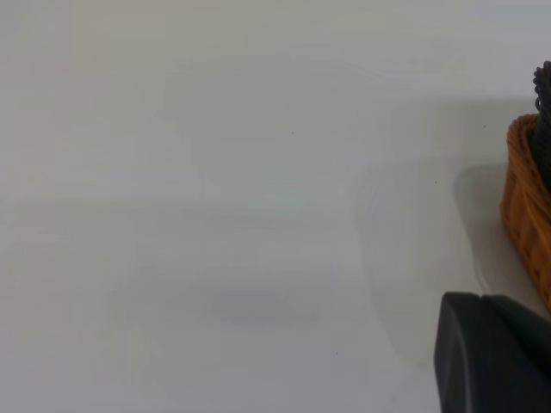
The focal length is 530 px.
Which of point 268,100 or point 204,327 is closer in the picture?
point 204,327

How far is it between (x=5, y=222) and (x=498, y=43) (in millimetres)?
526

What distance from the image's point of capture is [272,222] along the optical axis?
454mm

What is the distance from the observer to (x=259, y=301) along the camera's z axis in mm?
413

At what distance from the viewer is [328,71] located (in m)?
0.552

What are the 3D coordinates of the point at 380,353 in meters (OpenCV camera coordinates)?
(0.074, 0.106, 0.396)

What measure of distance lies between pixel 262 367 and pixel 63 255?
0.184 meters

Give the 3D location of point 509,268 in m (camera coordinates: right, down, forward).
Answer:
(0.188, 0.047, 0.440)

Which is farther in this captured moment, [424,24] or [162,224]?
[424,24]

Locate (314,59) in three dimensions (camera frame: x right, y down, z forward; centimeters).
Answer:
(3.5, -16.2, 56.0)

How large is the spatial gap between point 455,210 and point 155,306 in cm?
27.0

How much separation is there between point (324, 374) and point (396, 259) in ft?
0.381

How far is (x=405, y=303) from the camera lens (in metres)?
0.419

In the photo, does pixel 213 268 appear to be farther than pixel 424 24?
No

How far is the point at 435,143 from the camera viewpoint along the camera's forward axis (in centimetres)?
50.8

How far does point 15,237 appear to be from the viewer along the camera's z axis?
17.06 inches

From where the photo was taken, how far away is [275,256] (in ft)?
1.429

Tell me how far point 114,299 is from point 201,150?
16.1 cm

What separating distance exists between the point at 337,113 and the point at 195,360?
0.898 feet

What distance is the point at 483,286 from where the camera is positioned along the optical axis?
1.410ft

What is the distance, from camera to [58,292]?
410 millimetres
